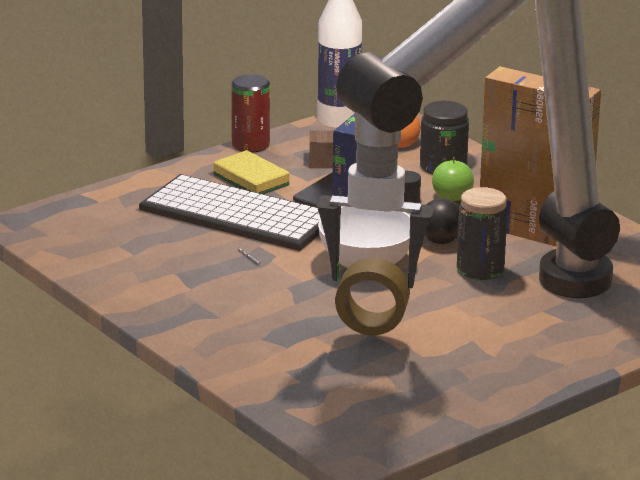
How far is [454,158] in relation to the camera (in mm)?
3849

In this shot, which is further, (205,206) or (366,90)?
(205,206)

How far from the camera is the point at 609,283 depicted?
3594 mm

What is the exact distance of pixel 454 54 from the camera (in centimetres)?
328.7

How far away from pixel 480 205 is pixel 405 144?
0.49 meters

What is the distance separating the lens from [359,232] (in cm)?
371.6

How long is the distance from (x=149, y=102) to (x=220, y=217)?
6.688 feet

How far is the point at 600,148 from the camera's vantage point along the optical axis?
5.91 m

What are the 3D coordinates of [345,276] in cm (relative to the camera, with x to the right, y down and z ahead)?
(3.7, 5.3, 340.9)

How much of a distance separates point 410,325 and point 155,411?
53.45 inches

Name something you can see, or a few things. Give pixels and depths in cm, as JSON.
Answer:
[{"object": "keyboard", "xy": [235, 211], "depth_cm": 379.5}, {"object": "ball", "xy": [443, 221], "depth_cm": 368.9}]

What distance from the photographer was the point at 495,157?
146.53 inches

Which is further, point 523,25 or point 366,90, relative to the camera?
point 523,25

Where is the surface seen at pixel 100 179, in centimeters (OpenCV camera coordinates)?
(-53.7, -14.8, 571.7)

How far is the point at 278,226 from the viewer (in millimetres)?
3745

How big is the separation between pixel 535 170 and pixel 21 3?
3342 millimetres

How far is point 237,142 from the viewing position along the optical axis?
4.03 m

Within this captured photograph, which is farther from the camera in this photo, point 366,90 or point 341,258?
point 341,258
